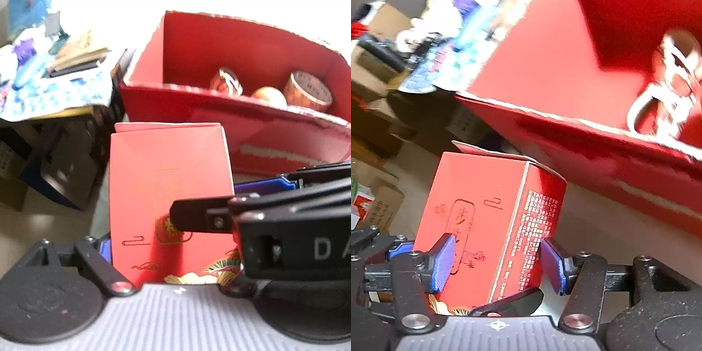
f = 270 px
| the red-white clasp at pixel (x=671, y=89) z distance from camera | 205 millimeters. |
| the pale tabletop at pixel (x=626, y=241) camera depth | 209 millimeters. |
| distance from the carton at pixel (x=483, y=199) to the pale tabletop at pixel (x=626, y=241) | 125 millimeters. |
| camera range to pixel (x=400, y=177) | 2049 millimeters. |
